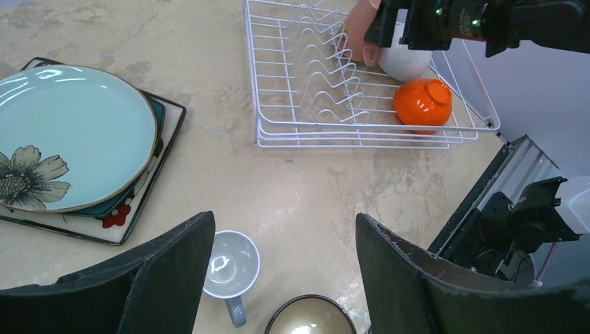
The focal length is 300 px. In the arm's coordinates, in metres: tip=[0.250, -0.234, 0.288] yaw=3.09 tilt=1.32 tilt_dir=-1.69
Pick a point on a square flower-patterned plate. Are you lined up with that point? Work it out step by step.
Square flower-patterned plate: pixel (105, 229)
Spot straight below the gripper: (237, 274)
Error right in the picture ≈ -0.156 m
Error up in the picture ≈ 0.047 m
Picture right, in the arm's axes = (cos(yaw), sin(yaw)) = (cos(3.09), sin(3.09)) = (-0.999, 0.052)
Picture up, in the arm's axes = (-sin(yaw), cos(yaw)) = (-0.052, -0.999)
Move = error right × picture right + error up × picture up = -0.156 × (-0.999, 0.052) + 0.047 × (-0.052, -0.999) = (0.153, -0.055) m
Goal = tip + move = (0.250, -0.234) + (0.153, -0.055) = (0.403, -0.289) m
Distance to move = √(0.153² + (-0.055)²) = 0.163 m
Lined up (within 0.02 m)? 0.163 ≥ 0.02, so no
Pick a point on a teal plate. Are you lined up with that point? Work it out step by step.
Teal plate: pixel (99, 210)
Spot straight below the gripper: (237, 274)
Error right in the picture ≈ -0.163 m
Error up in the picture ≈ 0.064 m
Picture right, in the arm's axes = (cos(yaw), sin(yaw)) = (cos(3.09), sin(3.09)) = (-0.999, 0.052)
Picture up, in the arm's axes = (-sin(yaw), cos(yaw)) = (-0.052, -0.999)
Move = error right × picture right + error up × picture up = -0.163 × (-0.999, 0.052) + 0.064 × (-0.052, -0.999) = (0.160, -0.072) m
Goal = tip + move = (0.250, -0.234) + (0.160, -0.072) = (0.410, -0.306) m
Distance to move = √(0.160² + (-0.072)²) = 0.175 m
Lined up (within 0.02 m)? 0.175 ≥ 0.02, so no
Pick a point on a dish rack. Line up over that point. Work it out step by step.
Dish rack: pixel (322, 97)
Spot straight below the gripper: (237, 274)
Error right in the picture ≈ 0.127 m
Error up in the picture ≈ 0.320 m
Picture right, in the arm's axes = (cos(yaw), sin(yaw)) = (cos(3.09), sin(3.09)) = (-0.999, 0.052)
Picture up, in the arm's axes = (-sin(yaw), cos(yaw)) = (-0.052, -0.999)
Move = error right × picture right + error up × picture up = 0.127 × (-0.999, 0.052) + 0.320 × (-0.052, -0.999) = (-0.144, -0.313) m
Goal = tip + move = (0.250, -0.234) + (-0.144, -0.313) = (0.106, -0.547) m
Distance to move = √((-0.144)² + (-0.313)²) = 0.345 m
Lined up already (within 0.02 m)? 0.345 ≥ 0.02, so no
